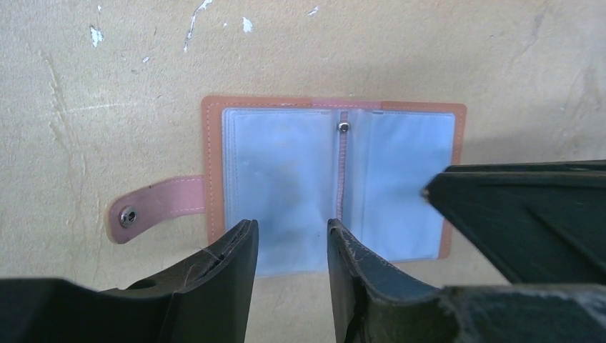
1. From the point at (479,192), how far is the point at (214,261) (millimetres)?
98 millimetres
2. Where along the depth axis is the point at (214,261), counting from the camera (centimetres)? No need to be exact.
9 centimetres
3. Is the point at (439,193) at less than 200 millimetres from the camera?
Yes
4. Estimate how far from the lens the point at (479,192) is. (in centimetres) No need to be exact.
12 centimetres
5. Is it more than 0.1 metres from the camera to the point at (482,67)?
Yes
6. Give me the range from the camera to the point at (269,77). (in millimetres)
166 millimetres
